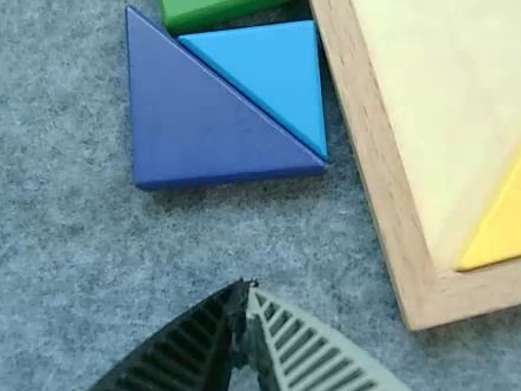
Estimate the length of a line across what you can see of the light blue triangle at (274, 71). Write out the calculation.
True span ≈ 2.3 cm
Edges: (251, 100), (313, 25)
Span in pixels = √((313 − 251)² + (100 − 25)²) = 97 px
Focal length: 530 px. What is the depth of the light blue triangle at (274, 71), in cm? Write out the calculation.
Depth = focal length × true span / span in pixels = 530 × 2.3 / 97 = 12.6 cm
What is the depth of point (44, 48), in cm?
14.4
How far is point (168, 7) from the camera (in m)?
0.131
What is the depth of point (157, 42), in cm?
13.1
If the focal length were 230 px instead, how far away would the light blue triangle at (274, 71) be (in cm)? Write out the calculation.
Depth = focal length × true span / span in pixels = 230 × 2.3 / 97 = 5.5 cm
